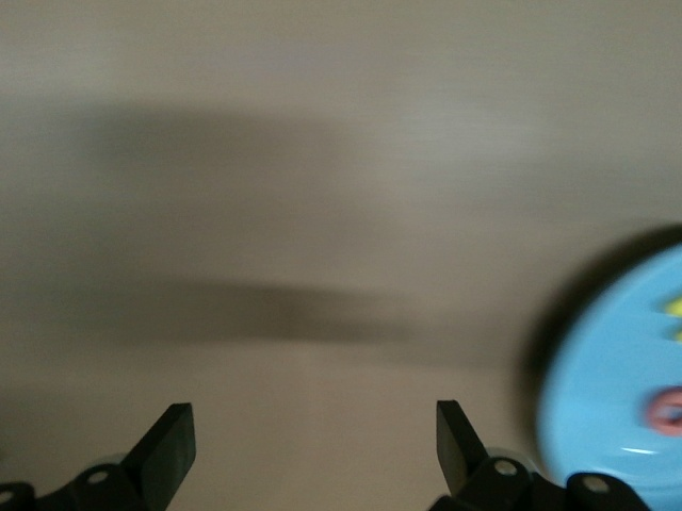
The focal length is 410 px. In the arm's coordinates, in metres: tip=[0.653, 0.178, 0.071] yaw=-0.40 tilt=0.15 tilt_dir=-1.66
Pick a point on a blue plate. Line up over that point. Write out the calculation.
Blue plate: pixel (613, 405)
Going straight down, the gripper lands at: (317, 327)
Offset right in the image ≈ 0.187 m
Offset up in the image ≈ -0.061 m
Image right, in the arm's axes = (cos(yaw), sin(yaw)) = (cos(-0.40), sin(-0.40)) = (0.921, -0.389)
Image up, in the arm's axes = (-sin(yaw), cos(yaw)) = (0.389, 0.921)
Move = offset right × image right + offset up × image up = 0.187 × (0.921, -0.389) + (-0.061) × (0.389, 0.921) = (0.148, -0.129) m
New position = tip + move = (0.653, 0.178) + (0.148, -0.129) = (0.801, 0.049) m
Distance to move = √(0.148² + (-0.129)²) = 0.196 m
Lined up to begin with (within 0.02 m)? 0.196 ≥ 0.02, so no
